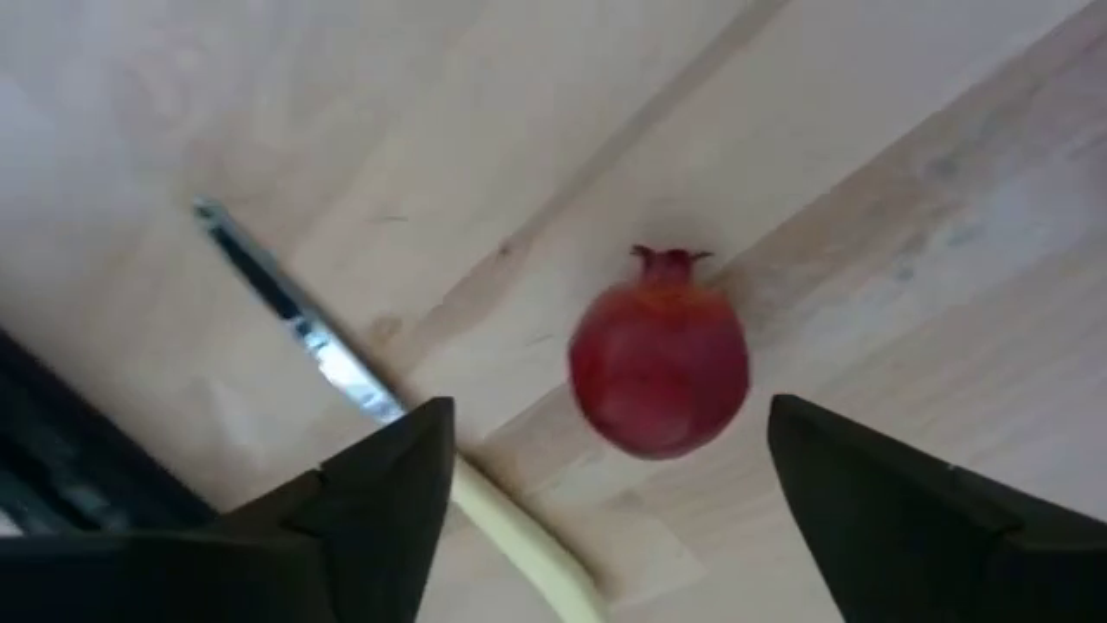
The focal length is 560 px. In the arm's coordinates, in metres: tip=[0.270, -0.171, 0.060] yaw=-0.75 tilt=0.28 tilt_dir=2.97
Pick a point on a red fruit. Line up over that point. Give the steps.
Red fruit: pixel (659, 357)
Going straight down, the gripper lands at: (633, 320)
Gap right in the image ≈ 0.007 m
Gap up in the image ≈ -0.007 m
Image right, in the arm's axes = (cos(yaw), sin(yaw)) = (cos(-0.75), sin(-0.75)) = (0.732, -0.682)
Image up, in the arm's axes = (-sin(yaw), cos(yaw)) = (0.682, 0.732)
Move = gap right * image right + gap up * image up = 0.007 * (0.732, -0.682) + (-0.007) * (0.682, 0.732) = (0.000, -0.010) m
Goal = tip + move = (0.270, -0.171) + (0.000, -0.010) = (0.270, -0.181) m
Length of the move = sqrt(0.000^2 + (-0.010)^2) = 0.010 m
Lined up before moving (within 0.02 m)? 0.010 < 0.02, so yes
